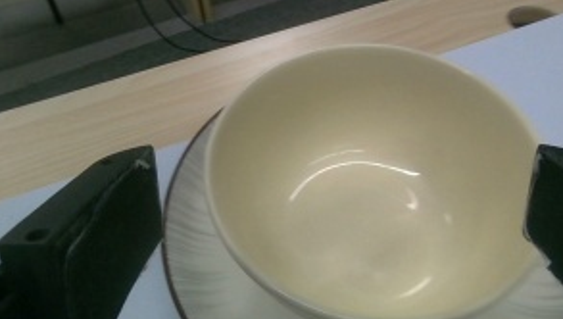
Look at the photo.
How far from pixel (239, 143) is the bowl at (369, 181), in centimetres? approximately 8.0 cm
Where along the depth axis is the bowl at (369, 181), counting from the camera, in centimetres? approximately 21.2 cm
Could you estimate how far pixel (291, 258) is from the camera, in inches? approximately 7.6 in
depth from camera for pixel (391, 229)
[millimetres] approximately 199 mm
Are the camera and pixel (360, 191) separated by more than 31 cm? no
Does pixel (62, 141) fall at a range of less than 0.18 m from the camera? no
